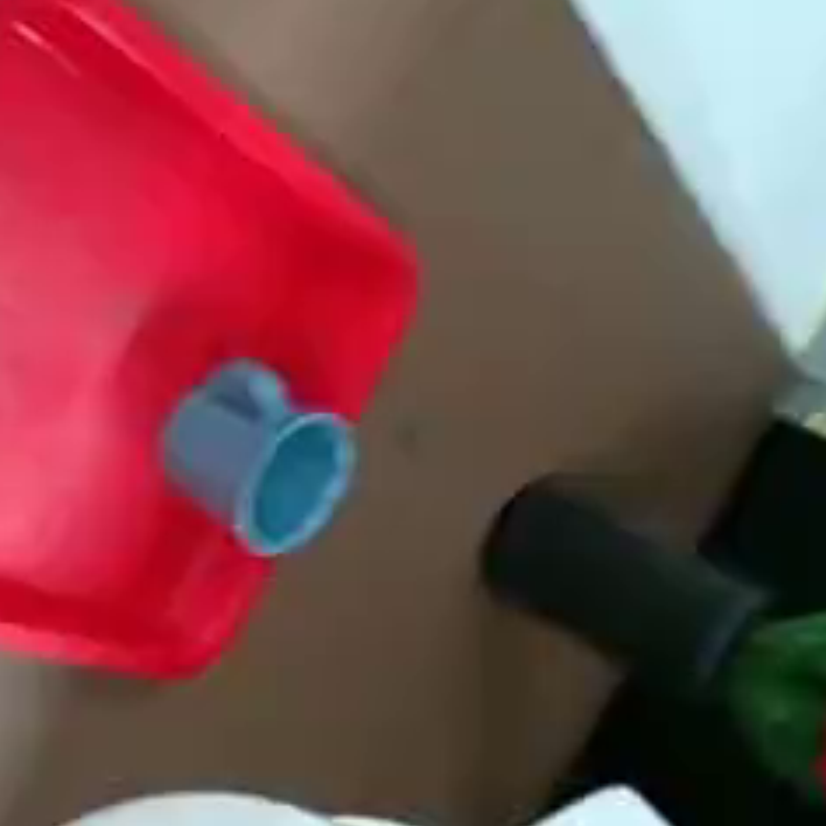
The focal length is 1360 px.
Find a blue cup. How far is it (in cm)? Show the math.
Position in the image: (253, 460)
Edges: (191, 395), (332, 515)
Span in the image = √((332 − 191)² + (515 − 395)²) = 185 px
Real span ≈ 9.3 cm
Distance from the camera = focal length × real span ÷ span in the image = 1360 × 9.3 ÷ 185 = 68.4 cm
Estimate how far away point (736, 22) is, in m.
0.94
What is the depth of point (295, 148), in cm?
61.9
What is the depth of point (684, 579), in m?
0.94
